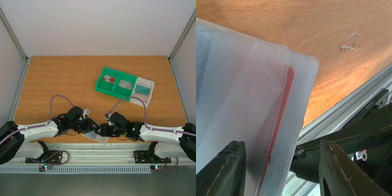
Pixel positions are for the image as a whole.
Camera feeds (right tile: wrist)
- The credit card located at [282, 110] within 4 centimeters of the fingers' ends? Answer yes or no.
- yes
